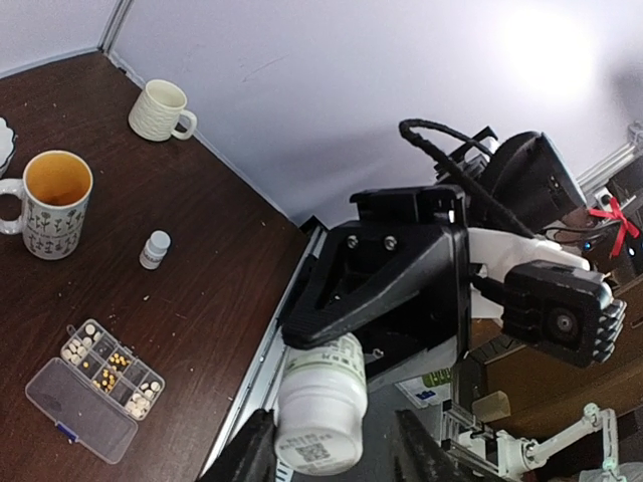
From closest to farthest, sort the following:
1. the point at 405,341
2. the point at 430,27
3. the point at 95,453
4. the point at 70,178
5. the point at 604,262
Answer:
the point at 405,341 → the point at 95,453 → the point at 70,178 → the point at 604,262 → the point at 430,27

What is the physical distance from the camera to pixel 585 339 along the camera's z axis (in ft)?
0.334

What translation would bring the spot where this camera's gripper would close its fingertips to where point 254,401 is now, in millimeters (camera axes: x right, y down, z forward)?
(-113, 168, 363)

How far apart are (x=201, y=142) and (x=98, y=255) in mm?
411

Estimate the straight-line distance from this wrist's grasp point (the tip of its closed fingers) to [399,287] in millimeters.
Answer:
59

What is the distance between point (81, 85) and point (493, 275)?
2.522ft

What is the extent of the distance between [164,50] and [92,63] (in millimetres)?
172

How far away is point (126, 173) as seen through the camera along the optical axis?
50.0 cm

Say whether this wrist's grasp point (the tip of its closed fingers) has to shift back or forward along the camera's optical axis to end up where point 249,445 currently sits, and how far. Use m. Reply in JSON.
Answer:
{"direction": "back", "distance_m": 0.021}

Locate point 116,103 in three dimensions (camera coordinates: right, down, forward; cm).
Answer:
(-43.9, -30.0, 55.2)

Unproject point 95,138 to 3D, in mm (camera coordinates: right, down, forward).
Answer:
(-420, -202, 483)

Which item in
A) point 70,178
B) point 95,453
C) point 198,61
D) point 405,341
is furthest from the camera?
point 198,61

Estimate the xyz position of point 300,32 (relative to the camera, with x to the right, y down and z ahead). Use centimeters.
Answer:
(-5.9, -42.9, 57.1)

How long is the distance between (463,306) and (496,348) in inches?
129.04

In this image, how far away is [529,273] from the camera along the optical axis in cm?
12.4

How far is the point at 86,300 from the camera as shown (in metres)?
0.358

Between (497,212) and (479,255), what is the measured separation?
45mm

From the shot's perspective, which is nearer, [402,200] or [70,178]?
[402,200]

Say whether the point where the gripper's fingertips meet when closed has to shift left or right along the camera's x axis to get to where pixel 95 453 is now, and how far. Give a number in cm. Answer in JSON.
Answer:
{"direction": "left", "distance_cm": 25.8}

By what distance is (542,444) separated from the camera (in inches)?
27.87

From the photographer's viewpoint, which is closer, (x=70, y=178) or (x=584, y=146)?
(x=70, y=178)

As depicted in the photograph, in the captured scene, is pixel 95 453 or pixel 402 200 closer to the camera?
pixel 402 200

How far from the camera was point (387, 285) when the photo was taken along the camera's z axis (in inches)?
5.02

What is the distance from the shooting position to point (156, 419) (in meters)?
0.346

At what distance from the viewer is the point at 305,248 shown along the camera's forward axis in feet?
2.404

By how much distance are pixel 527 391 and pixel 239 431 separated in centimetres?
285.4

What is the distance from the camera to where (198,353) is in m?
0.437
